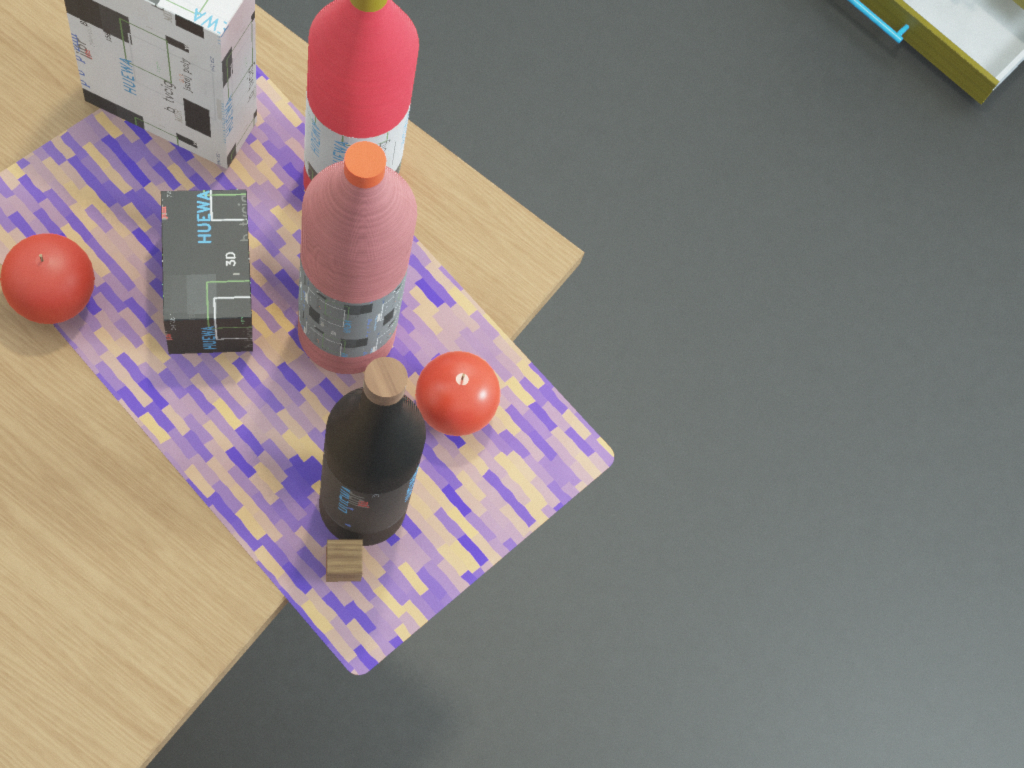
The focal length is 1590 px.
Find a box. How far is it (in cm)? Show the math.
Pixel: (206, 271)
Edge pixels: (203, 190), (208, 352)
Span in pixels = √((208 − 203)² + (352 − 190)²) = 162 px
Physical span ≈ 14.1 cm
Distance = focal length × physical span ÷ span in pixels = 1590 × 14.1 ÷ 162 = 138.4 cm
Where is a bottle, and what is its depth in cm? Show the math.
Pixel: (371, 456)
Edge pixels: (325, 438), (419, 462)
Span in pixels = √((419 − 325)² + (462 − 438)²) = 97 px
Physical span ≈ 7.3 cm
Distance = focal length × physical span ÷ span in pixels = 1590 × 7.3 ÷ 97 = 119.7 cm
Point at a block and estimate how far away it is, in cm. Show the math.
Pixel: (344, 560)
Edge pixels: (344, 539), (344, 581)
Span in pixels = 581 − 539 = 42 px
Physical span ≈ 3.5 cm
Distance = focal length × physical span ÷ span in pixels = 1590 × 3.5 ÷ 42 = 132.5 cm
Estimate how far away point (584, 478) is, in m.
1.408
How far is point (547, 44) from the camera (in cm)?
256.0
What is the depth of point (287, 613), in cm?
216.8
